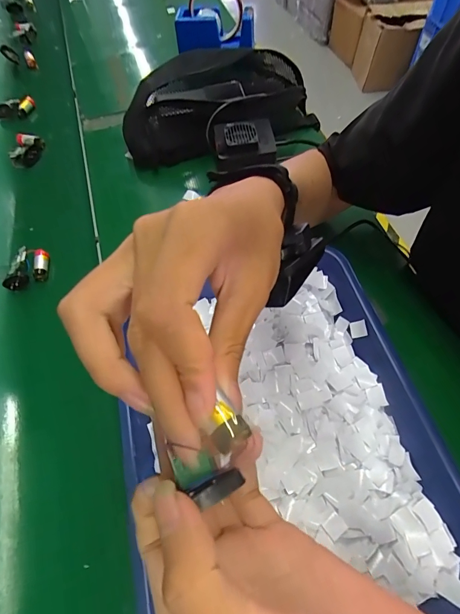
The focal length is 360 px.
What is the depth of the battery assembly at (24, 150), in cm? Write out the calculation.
Edges: (32, 134), (19, 166)
Physical size ≈ 5.3 cm
Apparent size = √((32 − 19)² + (166 − 134)²) = 35 px
Distance = focal length × physical size ÷ apparent size = 360 × 5.3 ÷ 35 = 54.5 cm
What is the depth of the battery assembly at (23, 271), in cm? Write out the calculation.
Edges: (5, 275), (48, 275)
Physical size ≈ 5.1 cm
Apparent size = 48 − 5 = 43 px
Distance = focal length × physical size ÷ apparent size = 360 × 5.1 ÷ 43 = 42.7 cm
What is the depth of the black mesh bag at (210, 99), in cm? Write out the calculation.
Edges: (122, 127), (303, 80)
Physical size ≈ 28.5 cm
Apparent size = √((303 − 122)² + (127 − 80)²) = 187 px
Distance = focal length × physical size ÷ apparent size = 360 × 28.5 ÷ 187 = 54.9 cm
